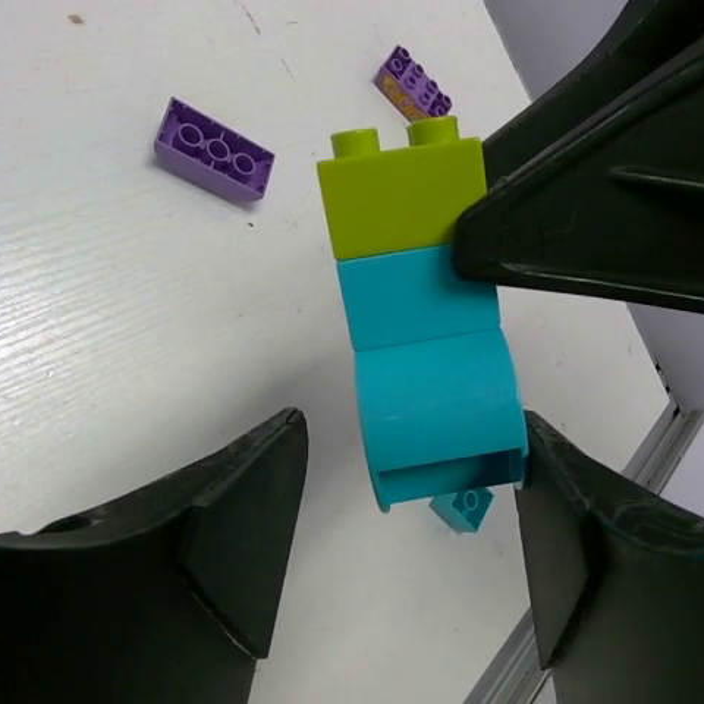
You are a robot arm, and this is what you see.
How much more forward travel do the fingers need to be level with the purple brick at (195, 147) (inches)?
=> Estimated 8.3 in.
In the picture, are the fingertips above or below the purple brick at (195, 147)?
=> In the picture, the fingertips are below the purple brick at (195, 147).
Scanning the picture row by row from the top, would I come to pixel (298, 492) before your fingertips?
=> No.
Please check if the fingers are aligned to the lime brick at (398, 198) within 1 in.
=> No.
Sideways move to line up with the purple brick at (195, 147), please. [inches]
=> Should be 4.9 in to the left.
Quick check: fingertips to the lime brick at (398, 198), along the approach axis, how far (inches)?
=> 0.5 in or so.
